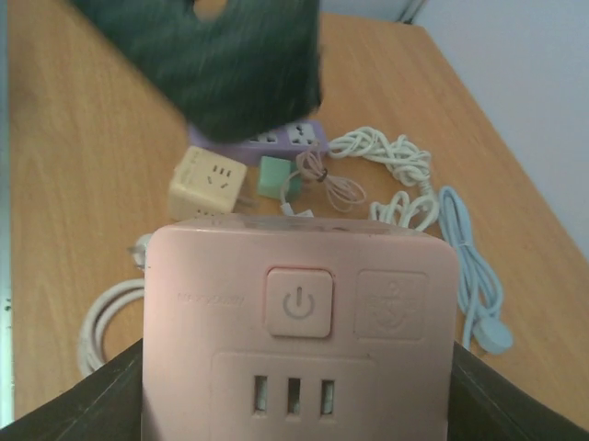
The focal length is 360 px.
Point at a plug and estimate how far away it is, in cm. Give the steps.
Pixel: (207, 181)
Opposite edges: (172, 178), (237, 200)
Apparent size = sqrt((237 - 172)**2 + (200 - 178)**2) = 69 px
True size ~ 5.7 cm
Distance from the camera = focal length * true size / apparent size = 360 * 5.7 / 69 = 29.7 cm
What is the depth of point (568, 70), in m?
0.529
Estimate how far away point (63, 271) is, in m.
0.295
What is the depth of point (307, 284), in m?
0.065
